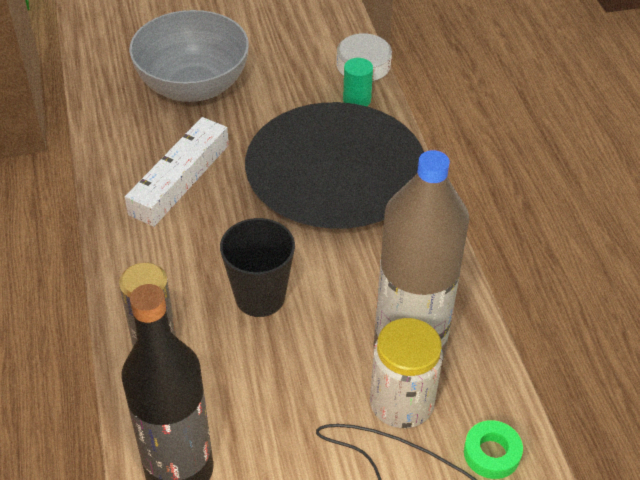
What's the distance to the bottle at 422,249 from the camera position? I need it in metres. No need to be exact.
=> Maybe 1.0 meters.
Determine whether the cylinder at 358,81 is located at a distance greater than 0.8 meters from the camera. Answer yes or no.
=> Yes
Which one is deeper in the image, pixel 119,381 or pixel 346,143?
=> Pixel 346,143 sits farther back.
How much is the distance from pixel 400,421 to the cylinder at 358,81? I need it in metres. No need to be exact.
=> Roughly 0.6 meters.
